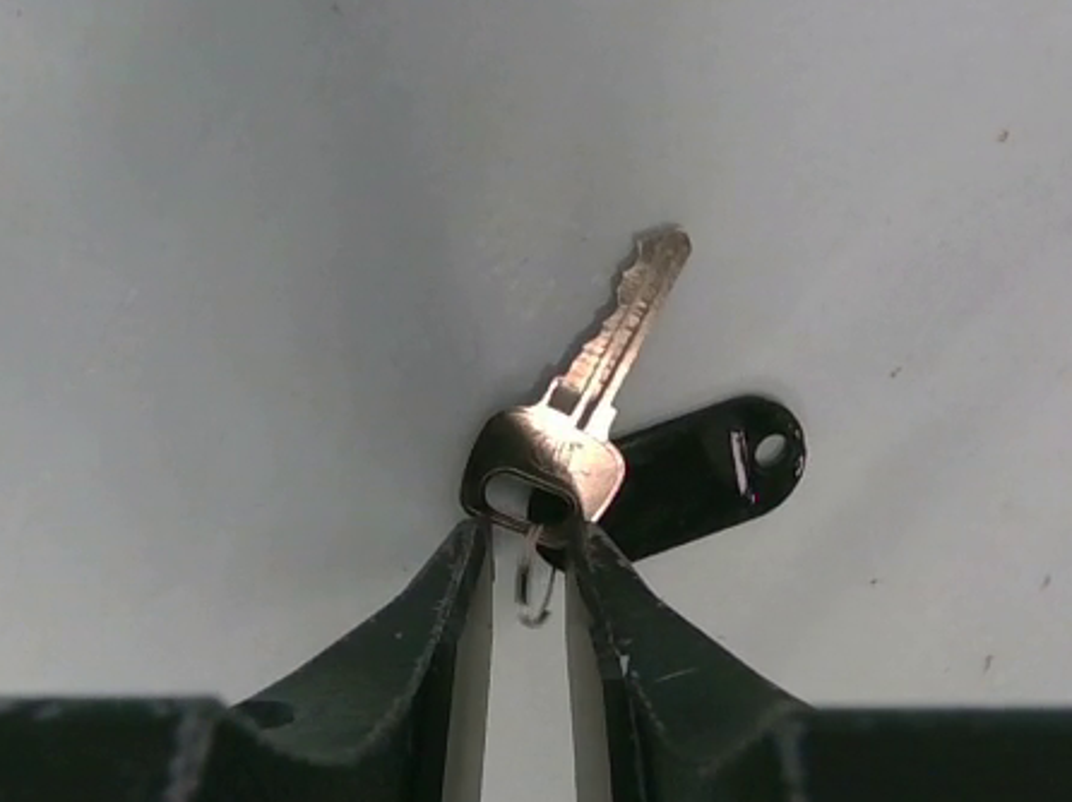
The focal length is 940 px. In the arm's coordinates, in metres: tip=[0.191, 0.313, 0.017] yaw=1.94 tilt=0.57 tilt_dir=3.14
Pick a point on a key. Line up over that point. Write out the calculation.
Key: at (554, 447)
Going straight down, the gripper lands at: (521, 530)
Error right in the image ≈ 0.004 m
Error up in the image ≈ 0.014 m
Image right, in the arm's axes = (cos(yaw), sin(yaw)) = (cos(1.94), sin(1.94)) = (-0.361, 0.933)
Image up, in the arm's axes = (-sin(yaw), cos(yaw)) = (-0.933, -0.361)
Move = error right × image right + error up × image up = 0.004 × (-0.361, 0.933) + 0.014 × (-0.933, -0.361) = (-0.015, -0.001) m
Goal = tip + move = (0.191, 0.313) + (-0.015, -0.001) = (0.176, 0.312) m
Length of the move = √((-0.015)² + (-0.001)²) = 0.015 m
Already lined up (within 0.02 m)? 0.015 < 0.02, so yes
